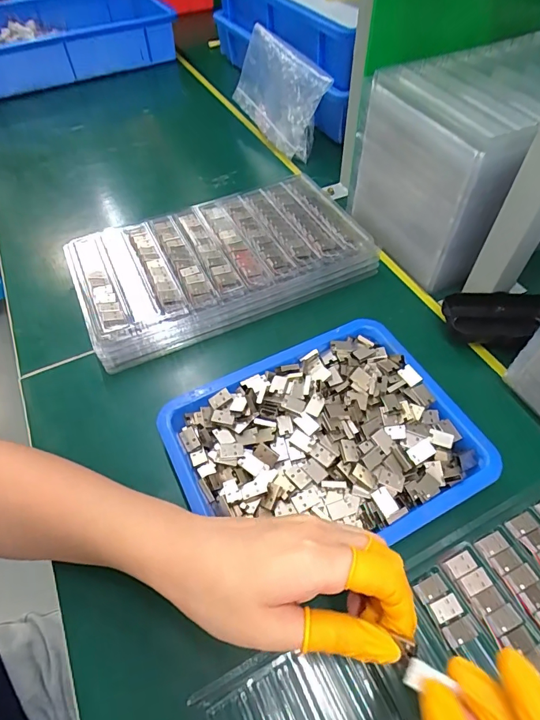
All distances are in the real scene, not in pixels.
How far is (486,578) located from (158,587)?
21.1cm

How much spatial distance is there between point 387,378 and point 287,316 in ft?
0.428

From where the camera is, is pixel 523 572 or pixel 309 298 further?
pixel 309 298

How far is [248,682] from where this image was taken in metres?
0.249

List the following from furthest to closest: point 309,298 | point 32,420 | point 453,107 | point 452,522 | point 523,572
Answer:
point 453,107
point 309,298
point 32,420
point 452,522
point 523,572

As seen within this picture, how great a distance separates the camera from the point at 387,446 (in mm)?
319

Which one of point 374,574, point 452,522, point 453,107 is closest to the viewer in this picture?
point 374,574

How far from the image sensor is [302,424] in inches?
13.01

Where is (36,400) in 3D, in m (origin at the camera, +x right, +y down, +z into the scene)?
(-0.211, 0.036, 0.384)

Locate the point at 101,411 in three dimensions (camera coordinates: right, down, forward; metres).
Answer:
(-0.152, 0.047, 0.383)

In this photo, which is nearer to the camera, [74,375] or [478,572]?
[478,572]

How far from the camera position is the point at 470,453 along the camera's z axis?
319 mm

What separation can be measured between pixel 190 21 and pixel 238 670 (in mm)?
1217

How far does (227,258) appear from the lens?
432 mm

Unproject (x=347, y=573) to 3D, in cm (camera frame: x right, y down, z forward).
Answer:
(3.7, 10.1, 20.1)

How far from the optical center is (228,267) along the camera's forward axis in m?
0.424

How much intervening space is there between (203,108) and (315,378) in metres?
0.580

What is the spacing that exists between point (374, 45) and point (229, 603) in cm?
50.0

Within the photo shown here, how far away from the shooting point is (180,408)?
34.4 centimetres

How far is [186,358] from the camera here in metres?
0.415

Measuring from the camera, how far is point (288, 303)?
432mm

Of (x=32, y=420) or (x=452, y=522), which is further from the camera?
(x=32, y=420)

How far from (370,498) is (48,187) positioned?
0.689 metres
